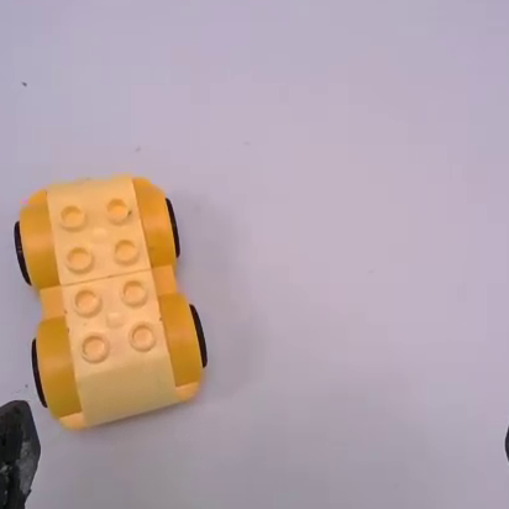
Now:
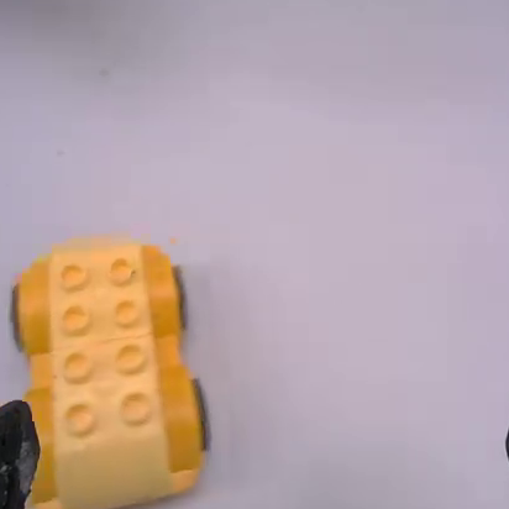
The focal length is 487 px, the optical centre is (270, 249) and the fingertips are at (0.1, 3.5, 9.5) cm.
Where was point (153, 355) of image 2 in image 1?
[154, 287]
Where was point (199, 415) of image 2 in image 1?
[197, 336]
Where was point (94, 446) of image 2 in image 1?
[109, 369]
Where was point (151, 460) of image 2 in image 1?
[158, 378]
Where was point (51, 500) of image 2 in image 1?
[74, 414]
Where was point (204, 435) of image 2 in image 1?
[202, 353]
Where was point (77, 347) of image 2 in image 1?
[84, 284]
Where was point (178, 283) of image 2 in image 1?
[171, 216]
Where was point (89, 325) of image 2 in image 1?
[93, 263]
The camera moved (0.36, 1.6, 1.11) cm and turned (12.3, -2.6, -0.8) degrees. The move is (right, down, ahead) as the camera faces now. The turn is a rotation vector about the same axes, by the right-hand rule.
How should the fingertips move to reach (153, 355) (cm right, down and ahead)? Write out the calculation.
Match in image 1: (154, 287)
Lens distortion: small
Without the rotation = (154, 287) rotated by (-12.3, 2.6, 0.8) degrees = (172, 393)
Parallax in y = 393 - 355 = 38 px
Pixels from centre = 393 - 249 = 144 px
Depth = (focal length × move down - pixels from centre × move ahead) / parallax = (487 × 1.6 - 144 × 1.11) / 38 = (779.2 - 159.84) / 38 = 619.36 / 38 = 16.3 cm
Right of the camera = (x - centre x) × depth / focal length = (153 - 270) × 16.3 / 487 = -3.9 cm
Down from the camera = (y - centre y) × depth / focal length = (355 - 249) × 16.3 / 487 = 3.5 cm
Offset = (right, down, depth) - fingertips = (-3.9, 3.5, 16.3) - (0.1, 3.5, 9.5) = (-4.0, 0.0, 6.8) cm
Is that point where the fingertips would close? no
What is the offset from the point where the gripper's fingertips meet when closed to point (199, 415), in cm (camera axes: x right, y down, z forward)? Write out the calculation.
Match in image 1: (197, 336)
Lens distortion: small
Without the rotation = (197, 336) rotated by (-12.3, 2.6, 0.8) degrees = (214, 448)
Parallax in y = 448 - 415 = 33 px
Pixels from centre = 448 - 249 = 199 px
Depth = (focal length × move down - pixels from centre × move ahead) / parallax = (487 × 1.6 - 199 × 1.11) / 33 = (779.2 - 220.89) / 33 = 558.31 / 33 = 16.9 cm
Right of the camera = (x - centre x) × depth / focal length = (199 - 270) × 16.9 / 487 = -2.5 cm
Down from the camera = (y - centre y) × depth / focal length = (415 - 249) × 16.9 / 487 = 5.8 cm
Offset = (right, down, depth) - fingertips = (-2.5, 5.8, 16.9) - (0.1, 3.5, 9.5) = (-2.6, 2.3, 7.4) cm
Is that point where the fingertips would close? no
